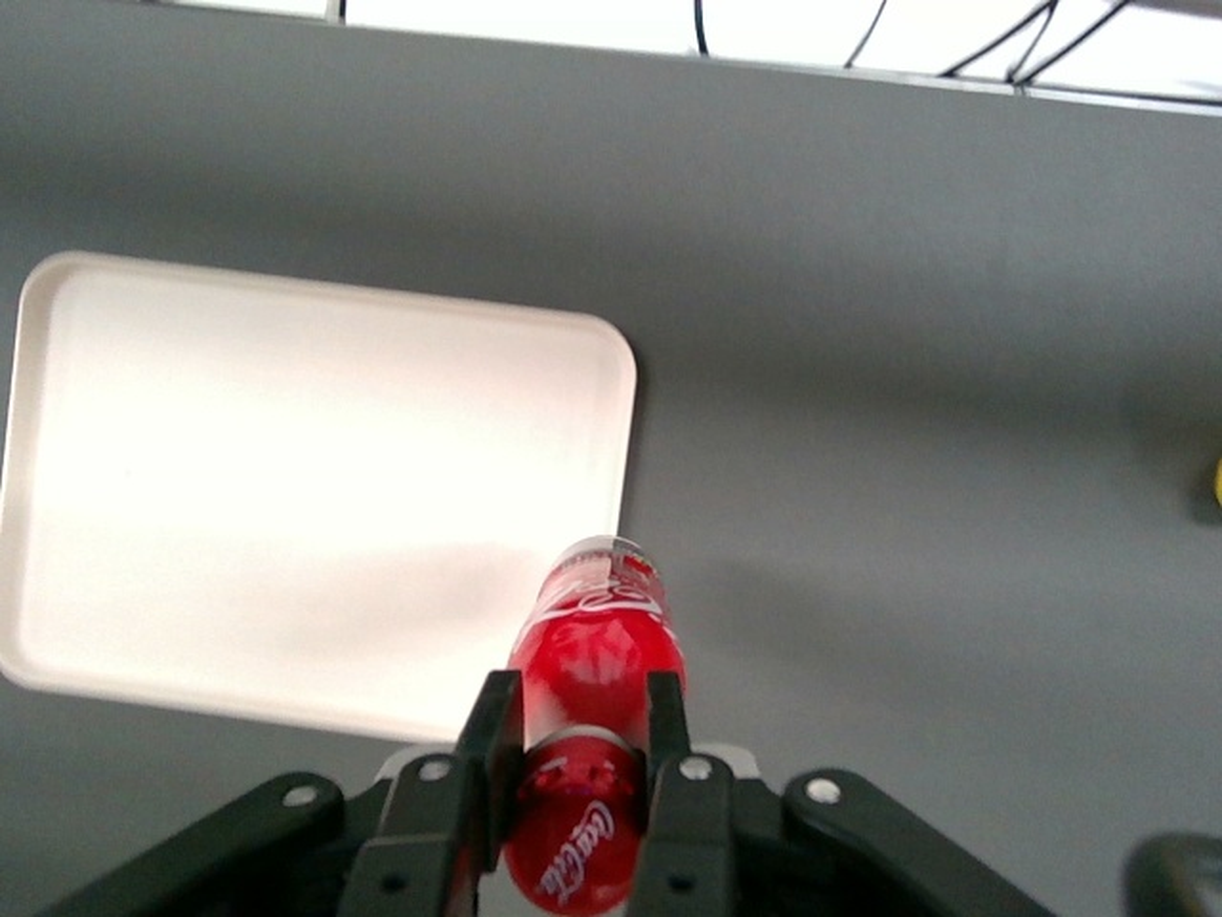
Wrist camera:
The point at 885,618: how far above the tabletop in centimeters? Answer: 0.0 centimetres
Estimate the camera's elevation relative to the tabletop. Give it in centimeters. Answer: 45.0 centimetres
